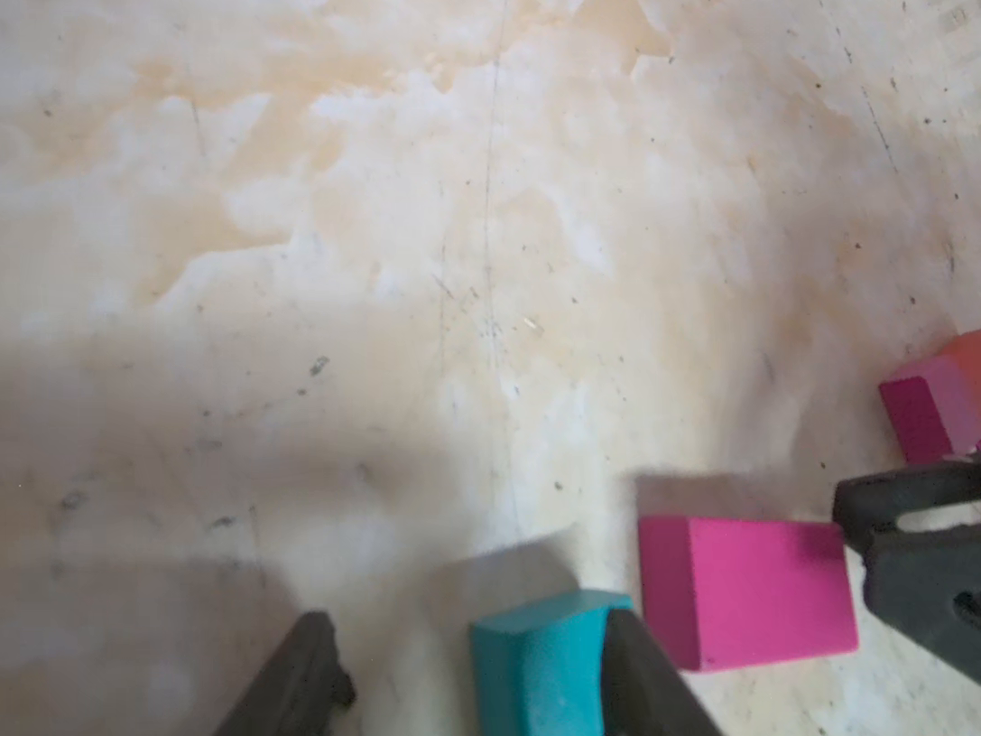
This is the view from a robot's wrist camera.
To line the gripper up with the teal square block @ (533,711), it needs to move 12 mm to the right.
